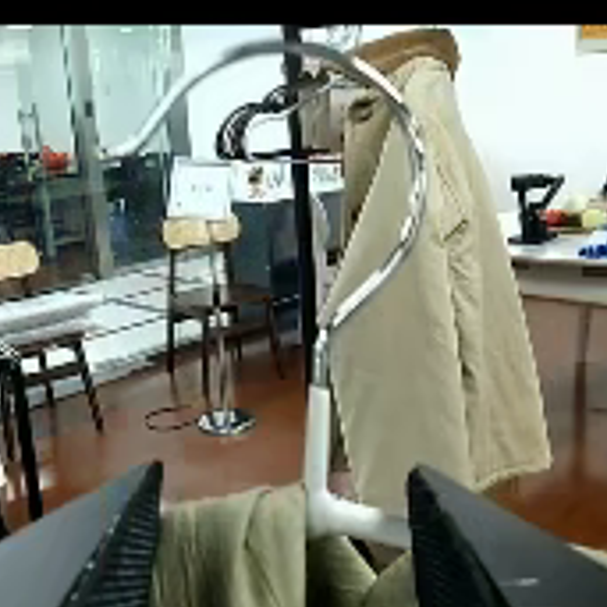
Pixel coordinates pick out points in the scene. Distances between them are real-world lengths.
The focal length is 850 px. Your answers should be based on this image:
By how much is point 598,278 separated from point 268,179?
1.454m

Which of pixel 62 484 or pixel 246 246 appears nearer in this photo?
pixel 62 484

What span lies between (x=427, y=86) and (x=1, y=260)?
2.066m

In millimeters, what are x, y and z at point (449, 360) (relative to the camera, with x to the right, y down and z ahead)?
(149, 59, 887)

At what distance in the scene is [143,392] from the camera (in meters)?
3.237

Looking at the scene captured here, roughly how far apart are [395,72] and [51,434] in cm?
226.4

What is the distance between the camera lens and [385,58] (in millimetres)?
968

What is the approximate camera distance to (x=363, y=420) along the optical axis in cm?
95.2

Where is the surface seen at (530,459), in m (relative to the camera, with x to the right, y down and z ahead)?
(0.271, 0.187, 1.034)

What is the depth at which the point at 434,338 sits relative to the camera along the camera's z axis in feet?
2.899

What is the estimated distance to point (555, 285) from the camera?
2.435 metres

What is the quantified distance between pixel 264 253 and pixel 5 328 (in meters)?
1.217

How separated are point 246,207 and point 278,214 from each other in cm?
13.4

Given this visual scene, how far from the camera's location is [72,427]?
293.2 cm

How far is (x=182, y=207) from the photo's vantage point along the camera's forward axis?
2.646 meters

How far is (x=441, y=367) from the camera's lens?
0.885m

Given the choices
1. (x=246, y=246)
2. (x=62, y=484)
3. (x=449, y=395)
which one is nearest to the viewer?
(x=449, y=395)

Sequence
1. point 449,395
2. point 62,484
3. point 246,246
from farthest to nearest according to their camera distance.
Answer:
1. point 246,246
2. point 62,484
3. point 449,395

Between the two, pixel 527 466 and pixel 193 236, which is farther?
pixel 193 236

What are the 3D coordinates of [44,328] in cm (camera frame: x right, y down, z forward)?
(-80.4, 7.6, 260.1)

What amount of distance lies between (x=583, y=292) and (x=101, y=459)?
1.523m

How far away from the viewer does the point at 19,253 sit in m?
2.722
